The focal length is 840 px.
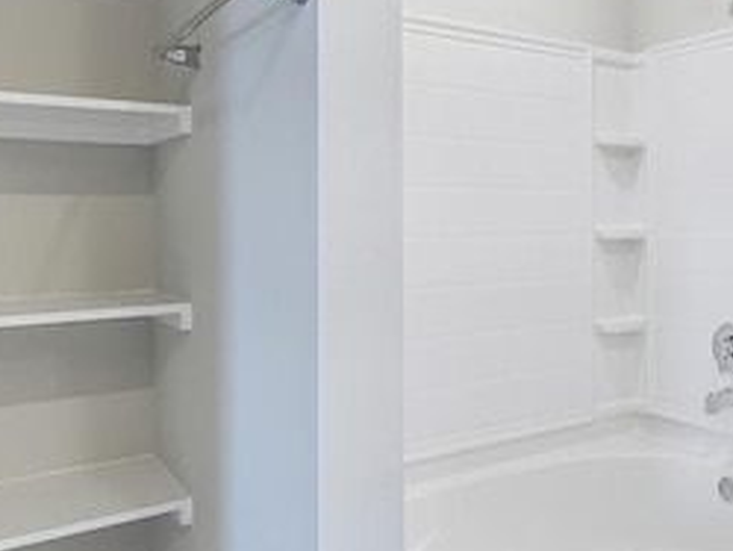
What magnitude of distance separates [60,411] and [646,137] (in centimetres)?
201

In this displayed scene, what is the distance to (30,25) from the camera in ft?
7.19

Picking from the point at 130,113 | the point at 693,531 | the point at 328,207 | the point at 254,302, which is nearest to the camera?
the point at 328,207

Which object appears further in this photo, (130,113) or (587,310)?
(587,310)

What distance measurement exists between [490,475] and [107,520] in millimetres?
1220

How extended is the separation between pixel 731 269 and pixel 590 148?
656 millimetres

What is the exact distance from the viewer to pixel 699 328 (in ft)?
8.91

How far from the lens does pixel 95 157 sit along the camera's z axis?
2.23 meters

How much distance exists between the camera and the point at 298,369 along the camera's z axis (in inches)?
48.9

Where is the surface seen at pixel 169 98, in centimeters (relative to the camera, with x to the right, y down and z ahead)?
(-42, -40, 218)

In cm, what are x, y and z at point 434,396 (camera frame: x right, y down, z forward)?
(22, 38, 263)

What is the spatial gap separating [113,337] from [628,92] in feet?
6.18

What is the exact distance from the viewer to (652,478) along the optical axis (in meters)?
2.70

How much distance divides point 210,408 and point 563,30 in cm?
188

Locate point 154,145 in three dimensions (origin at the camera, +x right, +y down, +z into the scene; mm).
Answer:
(-473, -301, 2249)

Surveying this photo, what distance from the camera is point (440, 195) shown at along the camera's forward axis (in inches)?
104

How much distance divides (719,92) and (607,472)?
1334 millimetres

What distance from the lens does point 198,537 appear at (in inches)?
72.0

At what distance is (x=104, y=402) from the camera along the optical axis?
2.24 metres

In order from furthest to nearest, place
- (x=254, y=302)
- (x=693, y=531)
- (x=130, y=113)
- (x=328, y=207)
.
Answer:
1. (x=693, y=531)
2. (x=130, y=113)
3. (x=254, y=302)
4. (x=328, y=207)

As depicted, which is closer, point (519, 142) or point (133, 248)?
point (133, 248)

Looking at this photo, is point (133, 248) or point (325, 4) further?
point (133, 248)

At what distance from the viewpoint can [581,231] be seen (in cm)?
287
